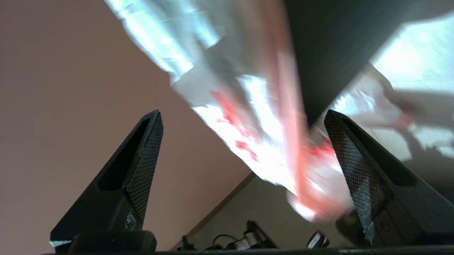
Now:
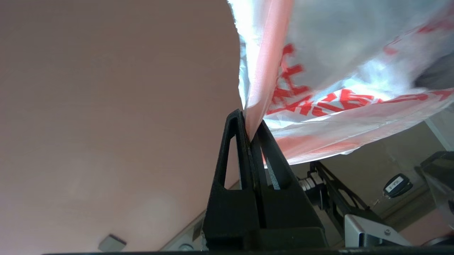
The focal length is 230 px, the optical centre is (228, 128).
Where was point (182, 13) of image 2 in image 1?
[126, 80]
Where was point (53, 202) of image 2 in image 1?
out of view
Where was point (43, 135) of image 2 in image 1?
out of view
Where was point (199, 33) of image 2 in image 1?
[141, 98]
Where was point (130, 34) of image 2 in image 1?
[70, 95]
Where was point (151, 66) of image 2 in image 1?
[89, 126]
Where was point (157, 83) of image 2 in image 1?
[94, 142]
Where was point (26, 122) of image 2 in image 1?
out of view
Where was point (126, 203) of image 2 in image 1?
out of view
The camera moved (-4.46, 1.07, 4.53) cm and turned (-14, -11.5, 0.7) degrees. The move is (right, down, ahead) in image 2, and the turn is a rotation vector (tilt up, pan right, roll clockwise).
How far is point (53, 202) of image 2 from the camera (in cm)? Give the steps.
Same point in image 1: out of view, so can't triangulate
Depth ≈ 86.7 cm
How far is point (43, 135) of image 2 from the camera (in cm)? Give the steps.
Same point in image 1: out of view, so can't triangulate
Depth ≈ 76.8 cm
